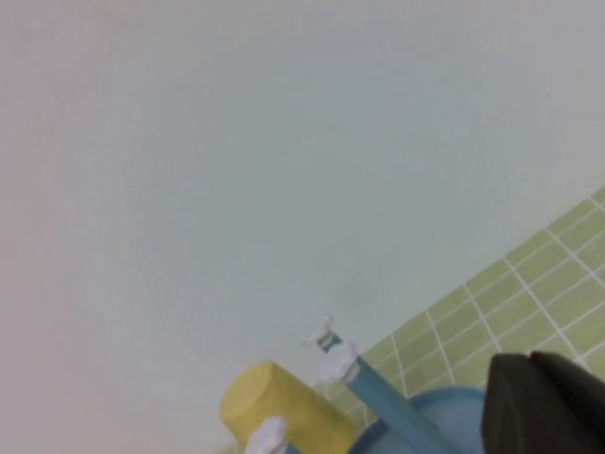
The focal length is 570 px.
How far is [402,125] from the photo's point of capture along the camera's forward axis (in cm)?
55.2

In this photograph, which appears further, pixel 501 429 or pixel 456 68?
pixel 456 68

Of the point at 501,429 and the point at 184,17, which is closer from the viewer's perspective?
the point at 501,429

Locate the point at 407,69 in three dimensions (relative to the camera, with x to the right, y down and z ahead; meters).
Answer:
(0.095, -0.144, 0.528)

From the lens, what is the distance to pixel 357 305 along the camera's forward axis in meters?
0.643

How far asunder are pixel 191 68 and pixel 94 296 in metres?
0.286

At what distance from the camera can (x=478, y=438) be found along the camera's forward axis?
0.438 metres

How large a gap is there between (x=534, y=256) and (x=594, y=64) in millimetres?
183

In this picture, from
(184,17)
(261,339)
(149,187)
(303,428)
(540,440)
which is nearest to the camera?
(540,440)

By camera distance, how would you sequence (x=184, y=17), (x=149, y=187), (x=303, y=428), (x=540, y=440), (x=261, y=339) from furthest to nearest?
1. (x=261, y=339)
2. (x=149, y=187)
3. (x=184, y=17)
4. (x=303, y=428)
5. (x=540, y=440)

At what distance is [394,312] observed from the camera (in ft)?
2.118

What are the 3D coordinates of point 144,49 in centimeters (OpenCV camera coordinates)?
(-14.3, -16.0, 52.5)

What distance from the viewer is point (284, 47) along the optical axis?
521 mm

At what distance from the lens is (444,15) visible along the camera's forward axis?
1.659ft

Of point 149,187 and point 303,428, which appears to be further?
point 149,187

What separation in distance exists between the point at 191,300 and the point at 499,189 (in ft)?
1.156

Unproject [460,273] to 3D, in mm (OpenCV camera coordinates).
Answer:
(170, 50, 621)

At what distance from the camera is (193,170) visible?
57.8 centimetres

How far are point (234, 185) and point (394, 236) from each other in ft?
0.574

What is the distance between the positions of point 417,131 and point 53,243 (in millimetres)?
397

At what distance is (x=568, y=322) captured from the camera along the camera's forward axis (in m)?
0.469

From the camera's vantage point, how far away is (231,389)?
0.453m

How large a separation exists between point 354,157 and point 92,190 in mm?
268
